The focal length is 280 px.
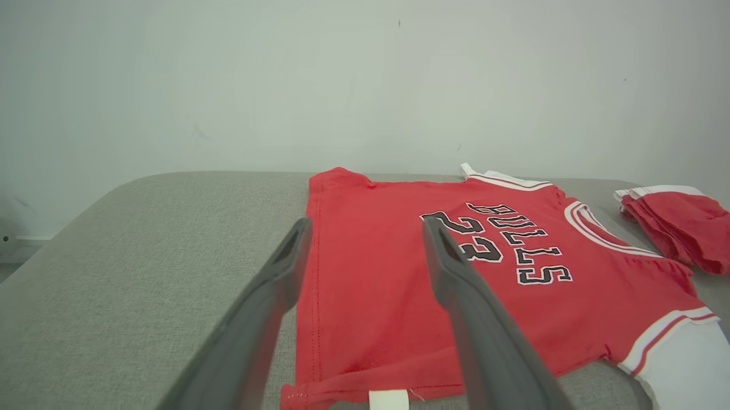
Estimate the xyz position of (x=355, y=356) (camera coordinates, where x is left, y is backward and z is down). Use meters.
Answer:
(0.006, -0.202, 0.116)

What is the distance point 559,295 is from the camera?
265mm

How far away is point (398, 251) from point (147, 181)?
1.313 ft

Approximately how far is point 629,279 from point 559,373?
16.2 cm

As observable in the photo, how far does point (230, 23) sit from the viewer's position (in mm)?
484

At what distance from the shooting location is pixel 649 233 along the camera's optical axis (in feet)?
1.168

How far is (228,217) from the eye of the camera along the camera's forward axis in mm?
334

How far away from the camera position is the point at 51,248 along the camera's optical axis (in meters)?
0.286

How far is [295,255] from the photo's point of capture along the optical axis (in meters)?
0.086

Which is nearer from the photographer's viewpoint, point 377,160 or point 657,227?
point 657,227

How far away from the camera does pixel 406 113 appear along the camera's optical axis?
60.3 cm

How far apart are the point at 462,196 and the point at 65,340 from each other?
0.448 m

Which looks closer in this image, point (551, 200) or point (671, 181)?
point (551, 200)

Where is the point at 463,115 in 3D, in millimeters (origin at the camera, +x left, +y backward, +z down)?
(-223, -621, -183)

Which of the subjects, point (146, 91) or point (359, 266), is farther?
point (146, 91)

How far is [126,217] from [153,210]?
2.9 cm

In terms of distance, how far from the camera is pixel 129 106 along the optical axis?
1.741 feet

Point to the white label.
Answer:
[388, 399]
